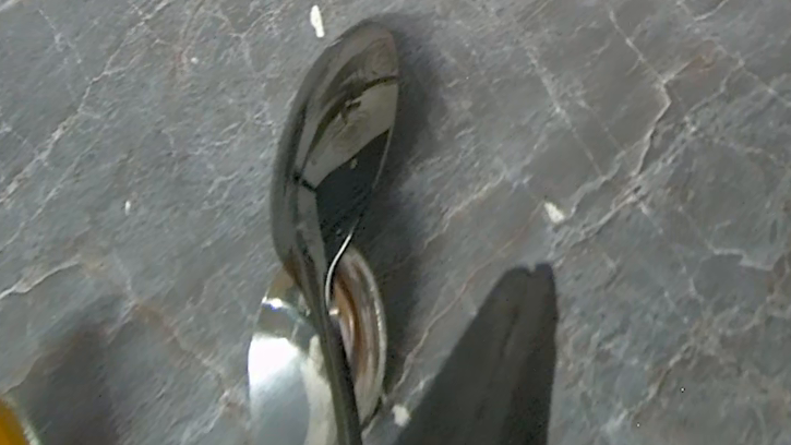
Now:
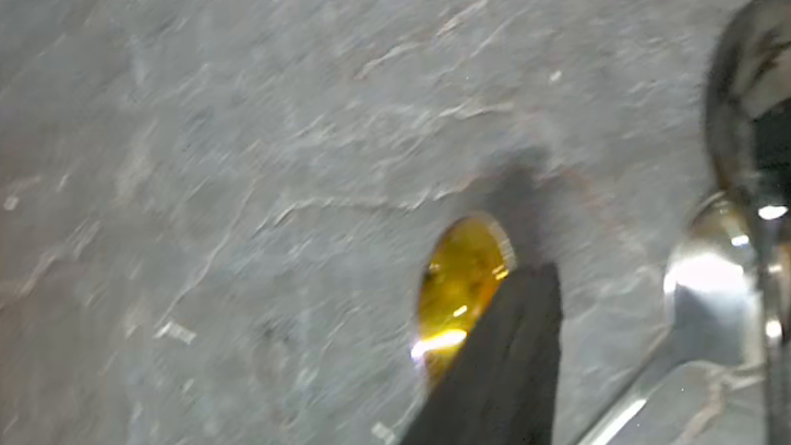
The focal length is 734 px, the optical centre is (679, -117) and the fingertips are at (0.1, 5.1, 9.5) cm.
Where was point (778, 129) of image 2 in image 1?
[342, 184]
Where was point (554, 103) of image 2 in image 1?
[127, 236]
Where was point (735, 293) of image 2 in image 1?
[295, 376]
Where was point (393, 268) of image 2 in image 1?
out of view
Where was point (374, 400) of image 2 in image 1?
out of view
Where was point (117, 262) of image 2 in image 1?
out of view
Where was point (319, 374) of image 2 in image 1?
out of view
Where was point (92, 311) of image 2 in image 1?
out of view
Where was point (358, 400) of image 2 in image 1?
out of view
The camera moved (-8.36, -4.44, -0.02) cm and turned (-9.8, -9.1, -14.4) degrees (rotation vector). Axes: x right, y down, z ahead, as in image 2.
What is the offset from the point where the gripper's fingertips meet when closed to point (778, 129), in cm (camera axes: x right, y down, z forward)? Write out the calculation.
In image 1: (342, 184)
Lens distortion: small
Without the rotation = (342, 184) rotated by (9.8, 9.1, 14.4) degrees = (443, -35)
Disparity in x = 443 - 778 = -335 px
Pixels from centre = 443 - 679 = -236 px
Depth = (focal length × move right - pixels from centre × move ahead) / disparity = (734 × (-8.36) - (-236) × (-0.02)) / (-335) = (-6136.24 - 4.72) / (-335) = -6140.96 / (-335) = 18.3 cm
Right of the camera ≈ 2.5 cm
Down from the camera ≈ 5.7 cm
From the fingertips = (right, down, depth) - fingertips = (2.5, 5.7, 18.3) - (0.1, 5.1, 9.5) = (2.4, 0.6, 8.8) cm
Between the fingers? no
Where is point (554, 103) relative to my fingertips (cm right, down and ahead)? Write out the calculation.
In image 1: (127, 236)
Lens distortion: small
Without the rotation = (127, 236) rotated by (9.8, 9.1, 14.4) degrees = (267, -44)
Disparity in x = 267 - 554 = -287 px
Pixels from centre = 267 - 679 = -412 px
Depth = (focal length × move right - pixels from centre × move ahead) / disparity = (734 × (-8.36) - (-412) × (-0.02)) / (-287) = (-6136.24 - 8.24) / (-287) = -6144.48 / (-287) = 21.4 cm
Right of the camera ≈ -3.7 cm
Down from the camera ≈ 6.0 cm
From the fingertips = (right, down, depth) - fingertips = (-3.7, 6.0, 21.4) - (0.1, 5.1, 9.5) = (-3.8, 0.9, 11.9) cm
Between the fingers? no
